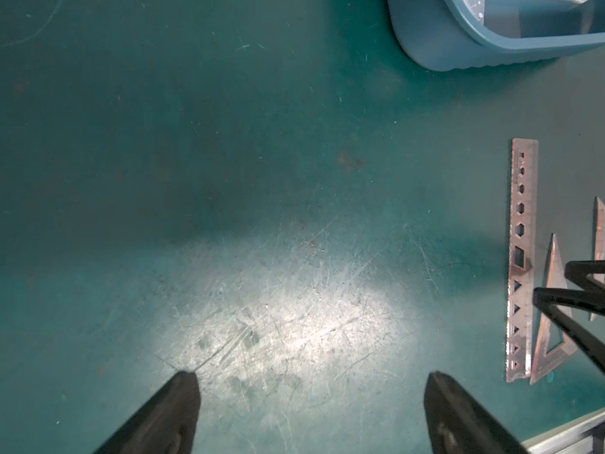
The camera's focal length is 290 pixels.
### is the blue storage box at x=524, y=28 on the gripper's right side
yep

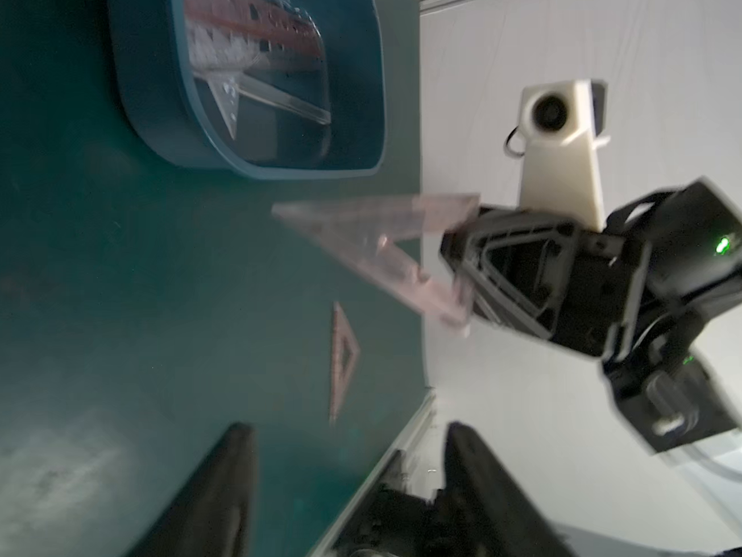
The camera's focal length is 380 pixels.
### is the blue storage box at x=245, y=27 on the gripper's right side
nope

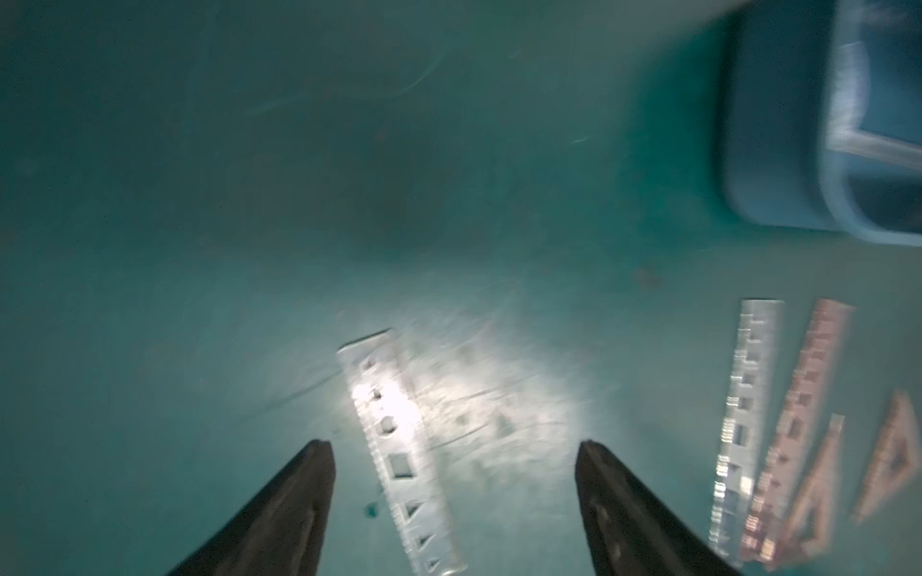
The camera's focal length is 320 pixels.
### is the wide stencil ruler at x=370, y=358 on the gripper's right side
nope

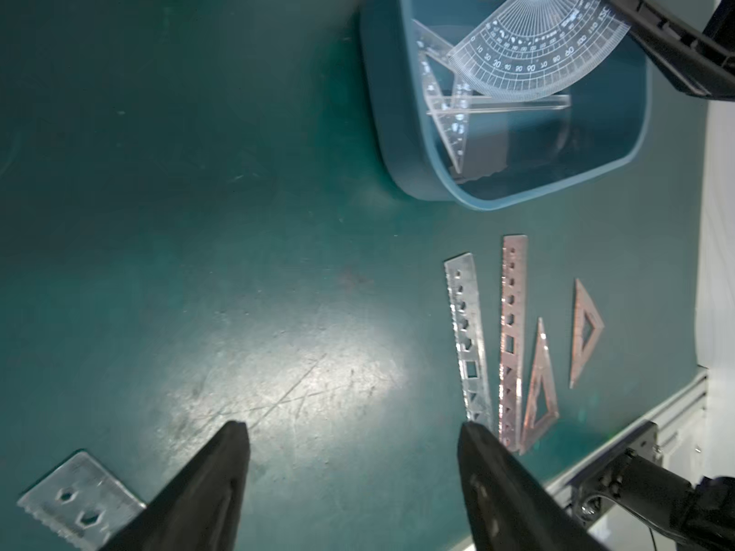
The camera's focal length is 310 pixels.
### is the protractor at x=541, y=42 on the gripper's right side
yep

